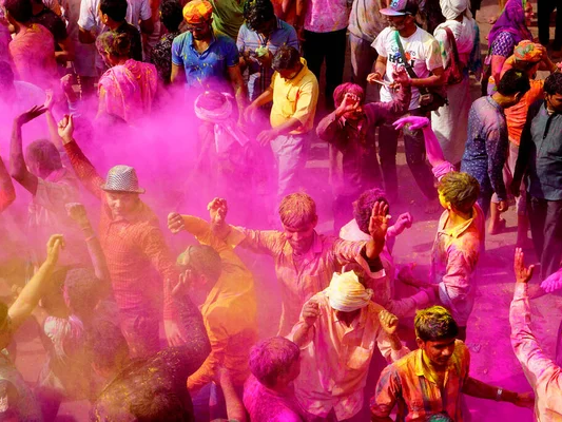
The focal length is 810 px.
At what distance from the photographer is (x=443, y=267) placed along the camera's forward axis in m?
5.80

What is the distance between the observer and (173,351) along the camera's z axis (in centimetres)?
472

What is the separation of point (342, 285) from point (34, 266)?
2974mm

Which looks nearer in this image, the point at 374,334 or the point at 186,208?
the point at 374,334

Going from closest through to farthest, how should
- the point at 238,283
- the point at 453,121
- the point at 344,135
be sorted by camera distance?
1. the point at 238,283
2. the point at 344,135
3. the point at 453,121

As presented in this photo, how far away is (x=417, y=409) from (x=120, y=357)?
1786mm

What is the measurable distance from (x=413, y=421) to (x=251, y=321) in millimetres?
1389

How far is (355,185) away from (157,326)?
210 cm

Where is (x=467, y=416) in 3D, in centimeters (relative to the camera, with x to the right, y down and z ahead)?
(130, 143, 564)

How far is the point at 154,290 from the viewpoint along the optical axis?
19.6 feet

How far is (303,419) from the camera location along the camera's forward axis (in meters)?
4.65

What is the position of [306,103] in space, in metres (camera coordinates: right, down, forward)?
(0.23, -0.96, 7.29)

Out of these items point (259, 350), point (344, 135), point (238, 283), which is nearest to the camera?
point (259, 350)

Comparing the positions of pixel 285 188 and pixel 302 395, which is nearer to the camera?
pixel 302 395

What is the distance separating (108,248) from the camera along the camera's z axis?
579 cm

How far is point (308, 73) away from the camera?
7383 mm

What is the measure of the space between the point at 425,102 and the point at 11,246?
406 cm

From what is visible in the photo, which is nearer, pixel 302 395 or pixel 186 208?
pixel 302 395

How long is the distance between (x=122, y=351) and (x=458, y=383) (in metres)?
2.00

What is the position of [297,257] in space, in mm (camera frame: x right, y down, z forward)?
(115, 319, 5504)

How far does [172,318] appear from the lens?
17.1 ft

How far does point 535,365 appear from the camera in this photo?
4.53 meters

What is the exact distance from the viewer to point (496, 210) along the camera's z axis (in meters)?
7.76
